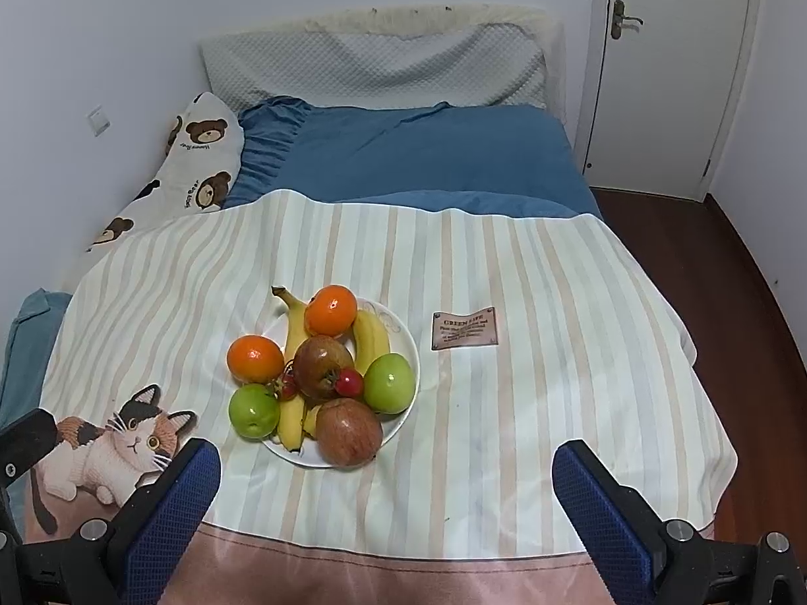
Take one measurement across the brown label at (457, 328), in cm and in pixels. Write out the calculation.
Actual span ~ 7.9 cm
Edges: (431, 331), (496, 325)
Span in the image = sqrt((496 - 431)**2 + (331 - 325)**2) = 65 px
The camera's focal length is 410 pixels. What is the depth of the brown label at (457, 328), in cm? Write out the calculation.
Distance from the camera = focal length * actual span / span in the image = 410 * 7.9 / 65 = 49.8 cm
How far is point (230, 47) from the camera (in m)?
1.450
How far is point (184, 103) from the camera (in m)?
1.476
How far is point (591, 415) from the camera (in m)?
0.379
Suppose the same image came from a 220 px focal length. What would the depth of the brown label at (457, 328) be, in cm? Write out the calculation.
Distance from the camera = focal length * actual span / span in the image = 220 * 7.9 / 65 = 26.7 cm
